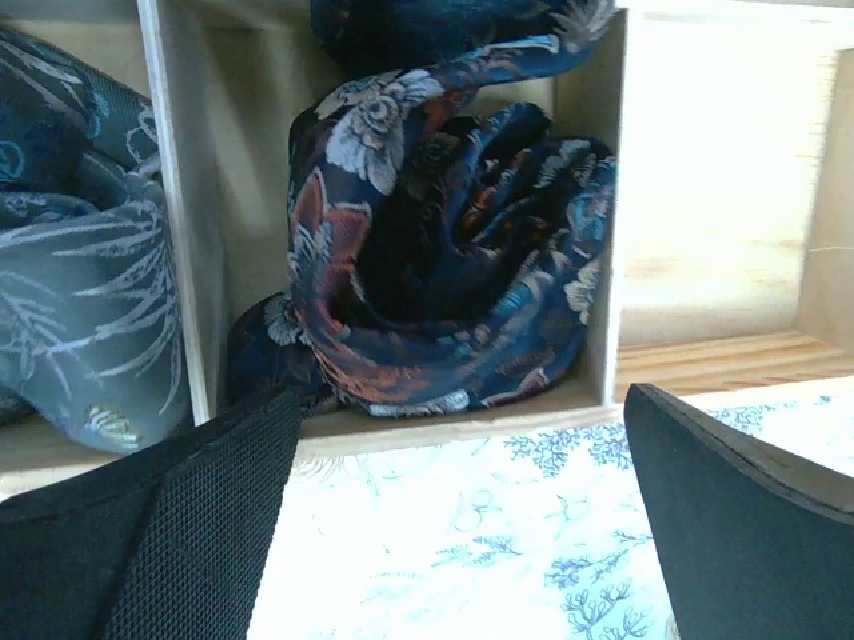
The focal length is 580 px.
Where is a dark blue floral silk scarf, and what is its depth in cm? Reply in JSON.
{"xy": [39, 303], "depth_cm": 11.2}
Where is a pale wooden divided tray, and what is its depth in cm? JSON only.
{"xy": [817, 136], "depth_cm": 21.7}
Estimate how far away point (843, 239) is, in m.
0.212
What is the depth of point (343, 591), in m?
0.229
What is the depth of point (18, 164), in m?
0.133
